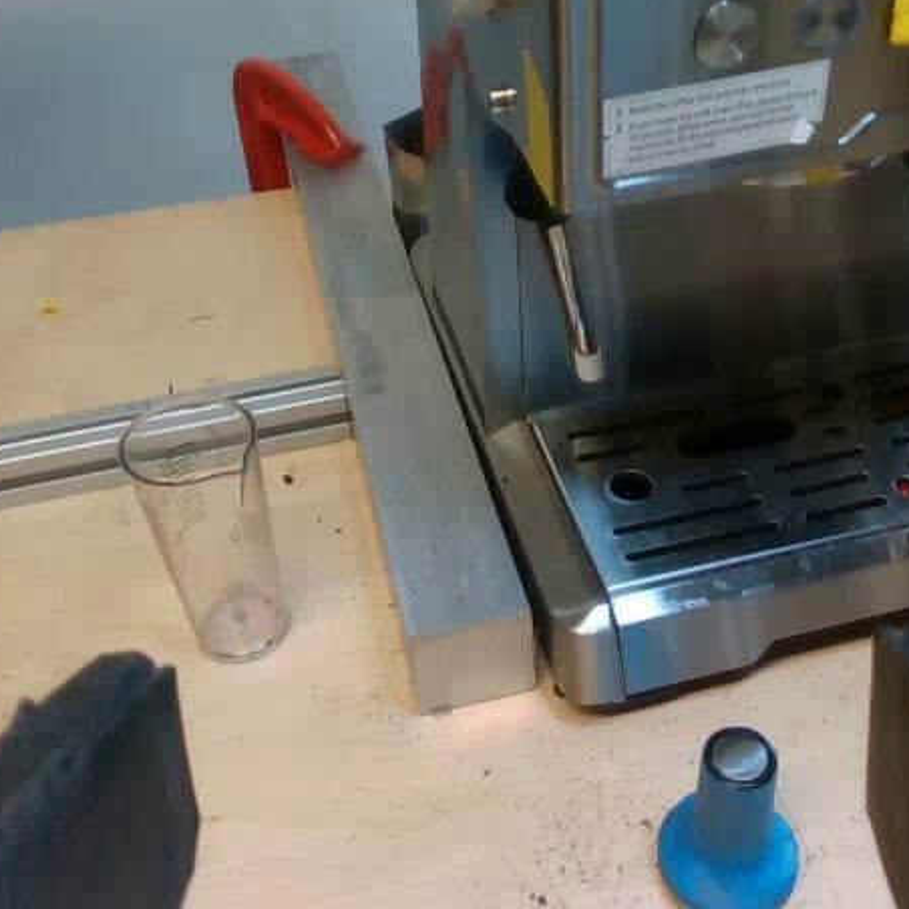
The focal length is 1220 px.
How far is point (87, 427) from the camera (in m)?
0.611
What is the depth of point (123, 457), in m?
0.465
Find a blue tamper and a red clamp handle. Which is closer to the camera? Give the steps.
Blue tamper: pixel (731, 829), depth: about 41.1 cm
Red clamp handle: pixel (288, 109), depth: about 75.8 cm
Compare the depths: 41.1 < 75.8
Closer: blue tamper
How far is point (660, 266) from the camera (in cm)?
52.6
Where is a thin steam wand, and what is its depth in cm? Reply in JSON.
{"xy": [566, 296], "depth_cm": 51.6}
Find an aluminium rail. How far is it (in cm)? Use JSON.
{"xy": [63, 451], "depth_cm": 59.8}
